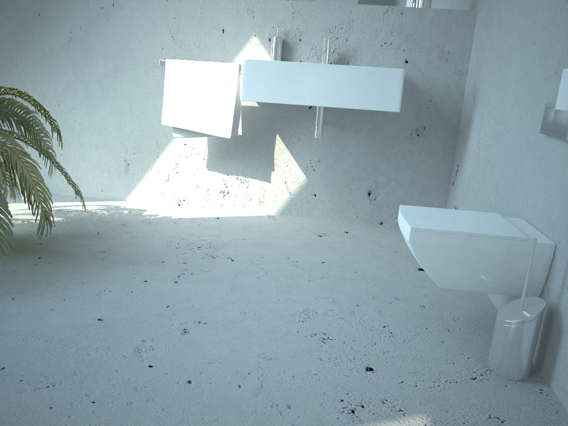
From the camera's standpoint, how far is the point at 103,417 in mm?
1184

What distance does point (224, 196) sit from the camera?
9.97 ft

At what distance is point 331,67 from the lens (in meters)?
2.39

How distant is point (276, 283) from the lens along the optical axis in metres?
2.02

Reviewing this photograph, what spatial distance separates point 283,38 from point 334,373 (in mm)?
1971

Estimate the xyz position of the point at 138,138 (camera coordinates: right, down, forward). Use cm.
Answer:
(-89, -45, 300)

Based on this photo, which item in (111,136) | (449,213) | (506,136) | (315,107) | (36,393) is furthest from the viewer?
(111,136)

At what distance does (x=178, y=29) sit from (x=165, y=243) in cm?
127

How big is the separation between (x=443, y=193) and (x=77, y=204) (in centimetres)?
218

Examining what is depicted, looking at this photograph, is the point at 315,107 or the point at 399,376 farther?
the point at 315,107

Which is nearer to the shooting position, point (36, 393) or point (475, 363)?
point (36, 393)

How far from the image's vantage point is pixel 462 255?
1.52m

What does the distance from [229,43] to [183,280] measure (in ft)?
4.87

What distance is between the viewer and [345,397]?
4.34 ft

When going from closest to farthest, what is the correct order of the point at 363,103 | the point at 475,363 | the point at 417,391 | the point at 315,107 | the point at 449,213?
the point at 417,391 < the point at 475,363 < the point at 449,213 < the point at 363,103 < the point at 315,107

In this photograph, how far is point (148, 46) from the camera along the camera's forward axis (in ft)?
9.37

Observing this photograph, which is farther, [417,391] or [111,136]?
[111,136]

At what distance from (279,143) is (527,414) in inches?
78.2

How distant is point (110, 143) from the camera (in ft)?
9.94

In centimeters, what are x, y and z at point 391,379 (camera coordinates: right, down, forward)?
(31, 48, 141)

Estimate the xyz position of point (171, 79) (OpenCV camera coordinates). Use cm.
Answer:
(-61, -73, 268)

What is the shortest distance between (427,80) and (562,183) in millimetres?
1417

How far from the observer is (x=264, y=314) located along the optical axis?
1753mm
